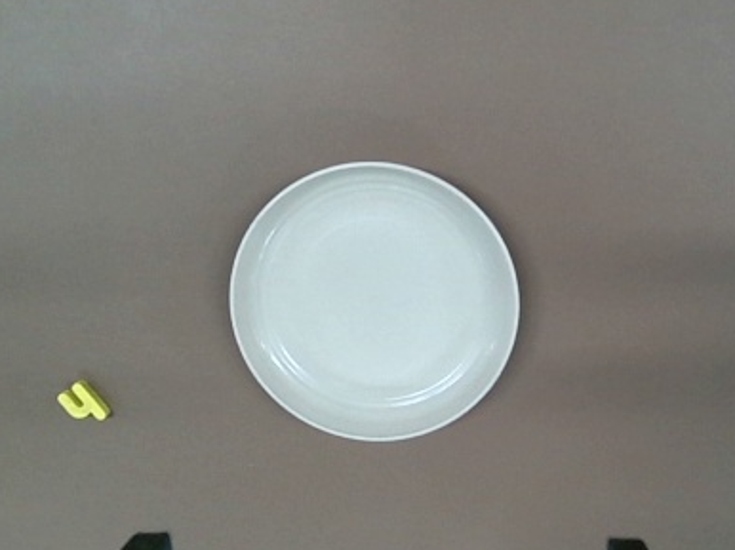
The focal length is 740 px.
(1) What is the distance between the camera and the surface at (370,238)? No need to be exact. Spell it out.
Solution: Twenty inches.
(2) What's the as-the-crow-flies distance from the surface at (317,50) to the surface at (467,545)? No need to be exact. Spell it out.
Solution: Fifteen inches.
(3) Find a beige plate and give the pixel.
Solution: (376,303)
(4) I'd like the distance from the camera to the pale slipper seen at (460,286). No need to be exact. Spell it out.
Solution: No pale slipper in view.
